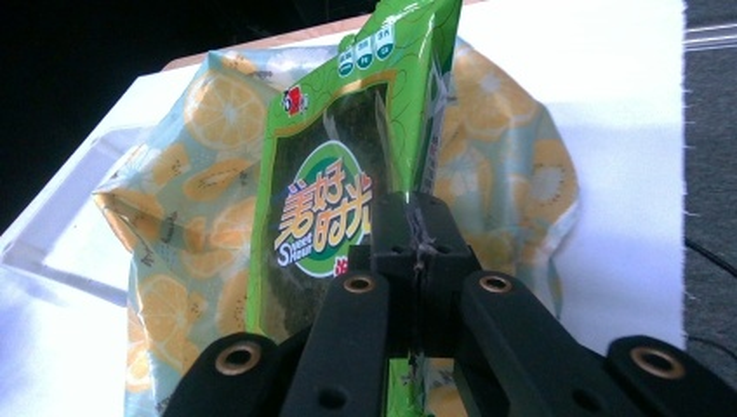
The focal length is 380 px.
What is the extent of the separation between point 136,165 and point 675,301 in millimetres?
282

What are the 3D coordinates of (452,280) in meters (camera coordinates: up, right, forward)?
(-0.015, 0.017, 0.078)

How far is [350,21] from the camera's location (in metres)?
0.49

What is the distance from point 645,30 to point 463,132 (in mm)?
179

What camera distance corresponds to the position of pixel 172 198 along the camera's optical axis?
0.768 feet

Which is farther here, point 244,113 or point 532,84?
point 532,84

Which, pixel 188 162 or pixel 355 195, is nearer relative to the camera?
pixel 355 195

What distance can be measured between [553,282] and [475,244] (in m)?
0.06

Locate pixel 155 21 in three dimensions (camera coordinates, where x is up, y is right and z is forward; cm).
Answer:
(64.9, -73.9, 130.4)

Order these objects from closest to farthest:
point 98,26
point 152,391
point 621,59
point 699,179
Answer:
1. point 152,391
2. point 621,59
3. point 699,179
4. point 98,26

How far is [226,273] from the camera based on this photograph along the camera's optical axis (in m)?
0.24

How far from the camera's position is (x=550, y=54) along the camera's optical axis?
29.0 cm

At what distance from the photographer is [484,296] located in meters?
0.07

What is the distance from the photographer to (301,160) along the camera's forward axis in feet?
0.55

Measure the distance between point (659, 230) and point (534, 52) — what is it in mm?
173

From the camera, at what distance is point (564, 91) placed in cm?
26.5

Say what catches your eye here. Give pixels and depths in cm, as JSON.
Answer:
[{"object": "packet", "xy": [348, 174], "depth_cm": 13.4}, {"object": "bag", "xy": [199, 174], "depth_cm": 23.5}]

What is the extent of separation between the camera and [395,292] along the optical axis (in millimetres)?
79
